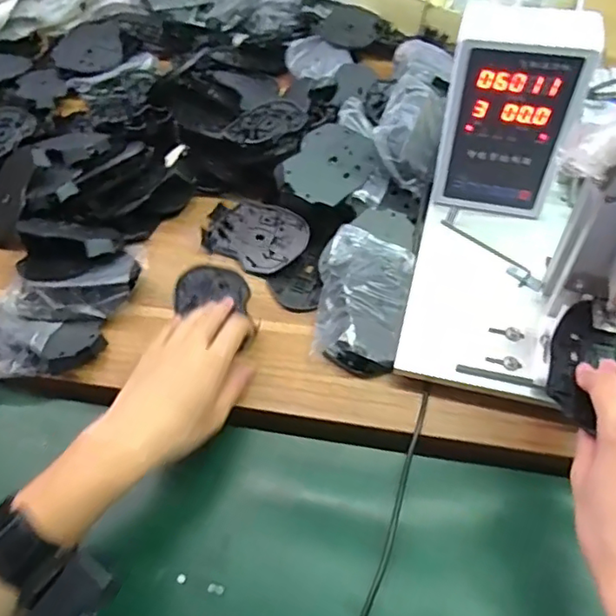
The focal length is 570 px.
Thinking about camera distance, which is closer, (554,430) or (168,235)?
(554,430)

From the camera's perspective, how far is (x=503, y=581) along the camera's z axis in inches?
17.37

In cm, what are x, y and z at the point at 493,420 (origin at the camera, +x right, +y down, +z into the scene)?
(15.1, 9.1, 46.7)

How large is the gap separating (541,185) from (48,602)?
0.528m

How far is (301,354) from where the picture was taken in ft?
1.705

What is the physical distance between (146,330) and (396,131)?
32.7 cm

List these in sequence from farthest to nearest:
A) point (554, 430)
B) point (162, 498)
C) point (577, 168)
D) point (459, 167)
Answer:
point (459, 167) → point (162, 498) → point (554, 430) → point (577, 168)

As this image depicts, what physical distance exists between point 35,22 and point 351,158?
64.5cm

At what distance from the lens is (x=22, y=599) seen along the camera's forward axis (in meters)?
0.358

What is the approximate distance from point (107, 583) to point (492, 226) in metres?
0.464

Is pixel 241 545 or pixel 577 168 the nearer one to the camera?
pixel 577 168

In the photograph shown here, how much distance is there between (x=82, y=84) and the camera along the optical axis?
0.784 meters

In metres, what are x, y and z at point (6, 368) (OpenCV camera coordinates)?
(-0.279, 0.056, 0.515)

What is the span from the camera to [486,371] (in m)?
0.470

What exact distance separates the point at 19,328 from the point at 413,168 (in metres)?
0.426

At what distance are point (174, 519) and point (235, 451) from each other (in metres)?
0.077

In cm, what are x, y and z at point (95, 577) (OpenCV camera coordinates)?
(-13.5, 17.1, 35.7)

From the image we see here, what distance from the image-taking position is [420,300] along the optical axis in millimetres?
522

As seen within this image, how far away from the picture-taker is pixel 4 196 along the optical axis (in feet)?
2.036

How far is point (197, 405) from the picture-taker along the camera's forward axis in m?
0.433

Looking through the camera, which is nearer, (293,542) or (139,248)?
(293,542)

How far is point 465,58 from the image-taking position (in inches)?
18.59

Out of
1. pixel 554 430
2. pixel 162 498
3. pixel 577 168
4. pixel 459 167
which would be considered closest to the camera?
pixel 577 168
